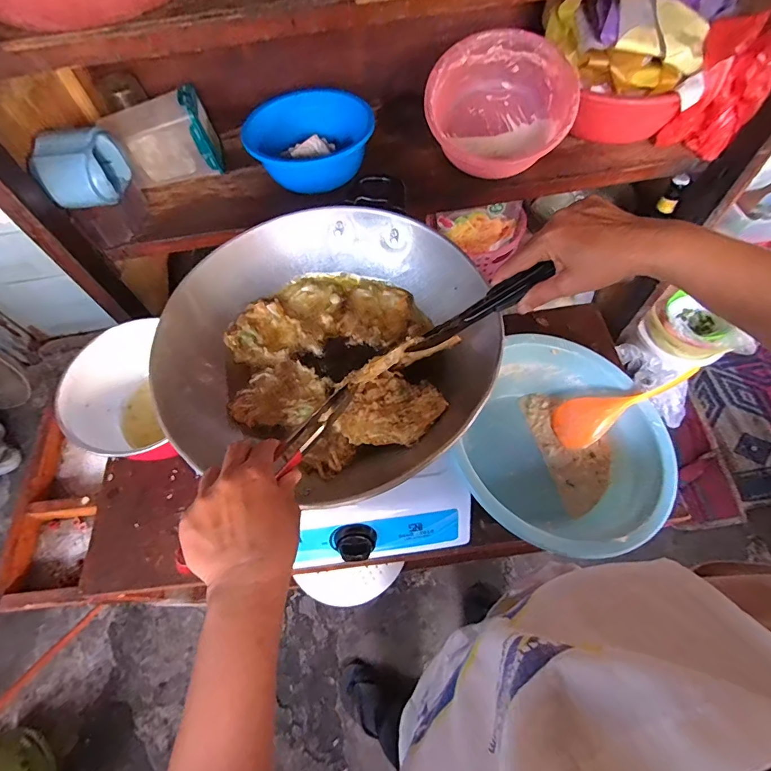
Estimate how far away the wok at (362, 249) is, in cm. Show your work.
Edge pixels: (150, 356), (501, 356)
Physical span ~ 41.3 cm
Span in pixels = 501 - 150 = 351 px
Focal length ~ 420 px
Distance = focal length * physical span / span in pixels = 420 * 41.3 / 351 = 49.4 cm
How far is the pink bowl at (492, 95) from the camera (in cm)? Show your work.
Edge pixels: (423, 104), (579, 104)
Physical span ~ 26.6 cm
Span in pixels = 579 - 423 = 156 px
Distance = focal length * physical span / span in pixels = 420 * 26.6 / 156 = 71.6 cm
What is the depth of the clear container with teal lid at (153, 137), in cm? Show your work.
Edge pixels: (97, 126), (194, 87)
Physical span ~ 18.5 cm
Span in pixels = sqrt((194 - 97)**2 + (126 - 87)**2) = 105 px
Distance = focal length * physical span / span in pixels = 420 * 18.5 / 105 = 74.0 cm
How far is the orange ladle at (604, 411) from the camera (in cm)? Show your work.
Edge pixels: (557, 438), (699, 367)
Physical span ~ 21.7 cm
Span in pixels = sqrt((699 - 557)**2 + (438 - 367)**2) = 159 px
Distance = focal length * physical span / span in pixels = 420 * 21.7 / 159 = 57.3 cm
